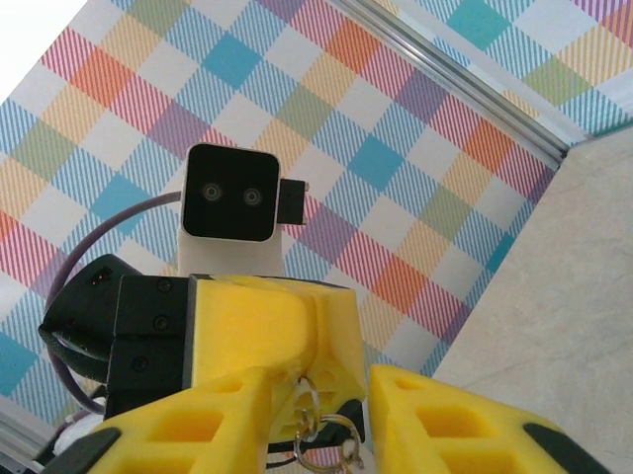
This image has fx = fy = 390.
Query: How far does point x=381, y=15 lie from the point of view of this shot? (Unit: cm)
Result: About 77.9 cm
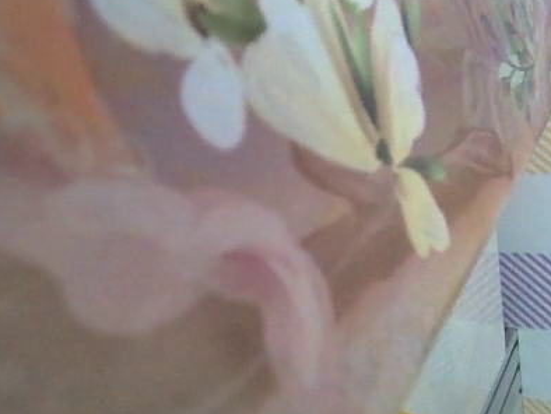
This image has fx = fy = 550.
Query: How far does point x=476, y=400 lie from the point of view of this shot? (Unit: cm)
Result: About 50.3 cm
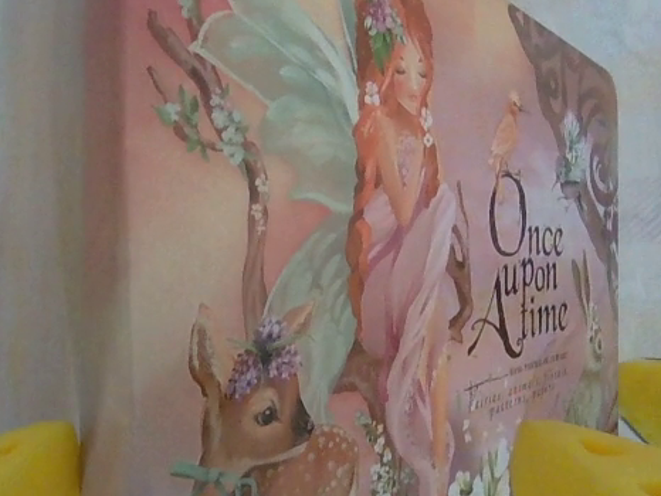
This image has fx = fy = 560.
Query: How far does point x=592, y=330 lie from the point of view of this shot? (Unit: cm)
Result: About 23.6 cm
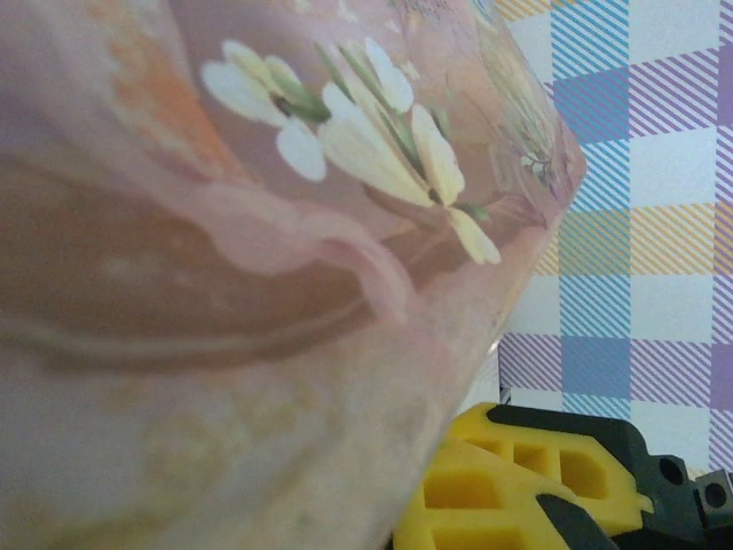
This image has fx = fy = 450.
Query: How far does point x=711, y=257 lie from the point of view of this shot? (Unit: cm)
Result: About 54.3 cm
